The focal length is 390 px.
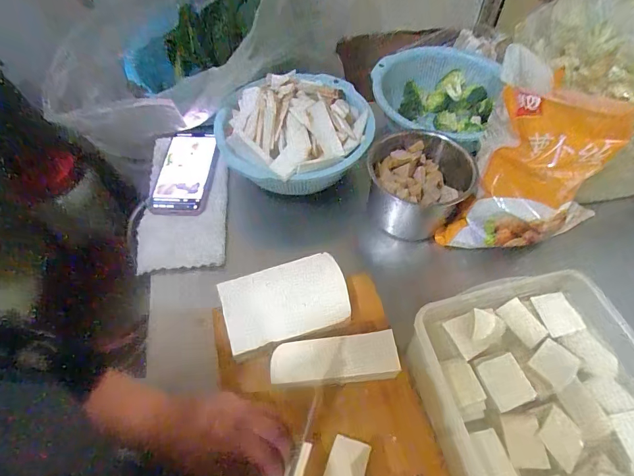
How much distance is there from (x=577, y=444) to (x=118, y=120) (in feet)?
2.312

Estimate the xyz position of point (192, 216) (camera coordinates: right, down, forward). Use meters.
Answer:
(-0.173, -0.030, 0.537)

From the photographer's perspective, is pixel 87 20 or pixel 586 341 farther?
pixel 87 20

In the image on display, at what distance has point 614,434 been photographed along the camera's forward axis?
34.1 centimetres

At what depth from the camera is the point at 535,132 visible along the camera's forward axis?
1.363ft

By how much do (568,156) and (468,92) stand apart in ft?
0.950

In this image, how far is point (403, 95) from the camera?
683 millimetres

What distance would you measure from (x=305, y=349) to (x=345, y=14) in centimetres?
66.9

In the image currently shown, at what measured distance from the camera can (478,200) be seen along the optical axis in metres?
0.484

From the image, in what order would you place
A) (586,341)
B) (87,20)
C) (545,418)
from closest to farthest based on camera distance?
(545,418) < (586,341) < (87,20)

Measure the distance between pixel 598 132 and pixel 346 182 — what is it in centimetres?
27.6

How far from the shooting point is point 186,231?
1.729ft

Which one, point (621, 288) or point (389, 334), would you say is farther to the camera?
point (621, 288)

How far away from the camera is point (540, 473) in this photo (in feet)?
1.070

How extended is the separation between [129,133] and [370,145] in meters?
0.401

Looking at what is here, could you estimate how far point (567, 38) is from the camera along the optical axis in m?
0.493

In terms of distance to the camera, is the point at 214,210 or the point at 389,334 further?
the point at 214,210

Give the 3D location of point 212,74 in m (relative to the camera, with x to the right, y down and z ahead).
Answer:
(-0.161, -0.252, 0.599)

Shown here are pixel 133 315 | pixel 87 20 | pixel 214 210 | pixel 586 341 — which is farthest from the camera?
pixel 87 20

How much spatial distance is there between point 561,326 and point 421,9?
84.7 cm

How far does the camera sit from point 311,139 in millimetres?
519

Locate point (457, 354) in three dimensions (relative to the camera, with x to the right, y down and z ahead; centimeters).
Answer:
(13.7, 11.3, 38.0)

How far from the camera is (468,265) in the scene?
22.34 inches
